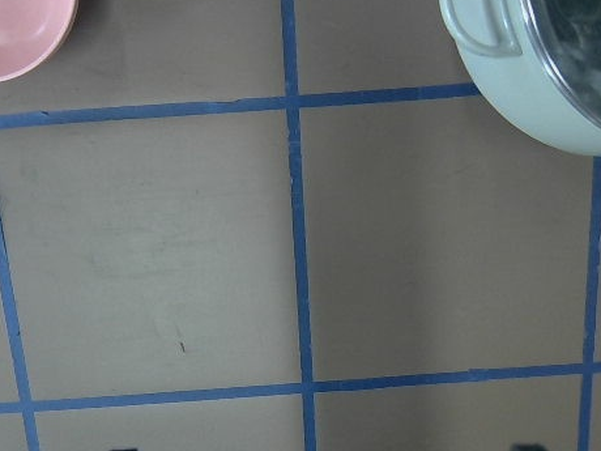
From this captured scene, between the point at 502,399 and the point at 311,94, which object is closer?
the point at 311,94

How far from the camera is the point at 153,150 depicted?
1.526 ft

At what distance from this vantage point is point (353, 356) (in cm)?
50.7

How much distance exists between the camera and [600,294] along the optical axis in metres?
0.51

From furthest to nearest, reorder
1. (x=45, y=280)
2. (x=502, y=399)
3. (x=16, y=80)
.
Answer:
(x=502, y=399) > (x=45, y=280) > (x=16, y=80)

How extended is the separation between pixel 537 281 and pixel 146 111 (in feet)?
1.12

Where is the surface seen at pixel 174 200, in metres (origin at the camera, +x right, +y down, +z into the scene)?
(-0.099, -0.020, 0.474)

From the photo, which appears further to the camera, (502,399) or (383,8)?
(502,399)

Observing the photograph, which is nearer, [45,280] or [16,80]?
[16,80]

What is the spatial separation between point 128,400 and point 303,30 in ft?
1.09

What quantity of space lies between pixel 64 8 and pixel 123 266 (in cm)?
19.5

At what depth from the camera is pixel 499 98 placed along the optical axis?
1.368ft

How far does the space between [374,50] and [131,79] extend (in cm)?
18.4

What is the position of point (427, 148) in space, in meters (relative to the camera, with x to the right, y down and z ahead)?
(0.099, -0.060, 0.477)

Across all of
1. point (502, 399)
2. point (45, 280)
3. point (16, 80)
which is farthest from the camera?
point (502, 399)

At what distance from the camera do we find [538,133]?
421mm

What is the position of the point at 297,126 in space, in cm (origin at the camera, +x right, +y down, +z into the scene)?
(-0.3, -7.6, 46.8)

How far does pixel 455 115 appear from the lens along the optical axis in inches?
18.62

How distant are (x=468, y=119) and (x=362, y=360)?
21.2cm

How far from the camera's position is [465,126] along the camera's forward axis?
47.5 centimetres

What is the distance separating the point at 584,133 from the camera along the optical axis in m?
0.37

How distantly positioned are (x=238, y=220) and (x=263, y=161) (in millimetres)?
51

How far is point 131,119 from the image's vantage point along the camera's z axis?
46.0 cm
